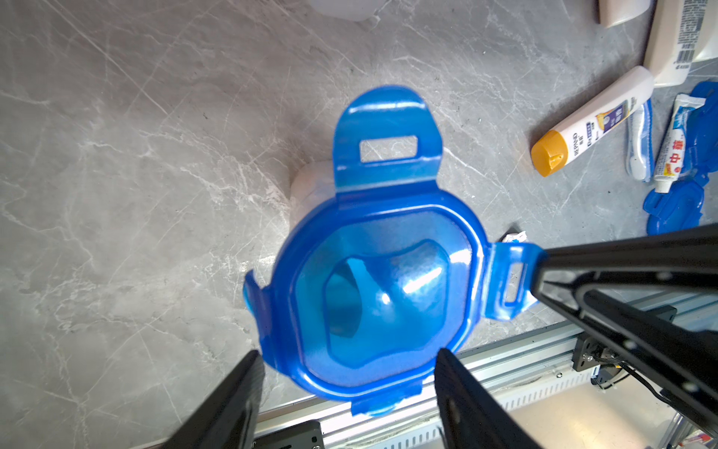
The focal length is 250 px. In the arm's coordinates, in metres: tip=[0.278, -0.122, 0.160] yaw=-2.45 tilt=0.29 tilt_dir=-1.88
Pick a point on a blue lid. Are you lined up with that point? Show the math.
Blue lid: pixel (382, 295)
Where the gripper would land: (351, 362)
Offset right in the picture ≈ 0.010 m
Offset up in the picture ≈ 0.027 m
Picture right, in the arm's axes = (cos(yaw), sin(yaw)) = (cos(-2.45), sin(-2.45)) = (-0.770, -0.638)
Picture up, in the arm's axes = (-sin(yaw), cos(yaw)) = (0.638, -0.770)
Move = offset right × picture right + offset up × picture up = 0.010 × (-0.770, -0.638) + 0.027 × (0.638, -0.770) = (0.010, -0.027) m
Goal = tip + move = (0.278, -0.122) + (0.010, -0.027) = (0.288, -0.149) m
Distance to move = √(0.010² + (-0.027)²) = 0.029 m
Lined up (within 0.02 m)? 0.029 ≥ 0.02, so no
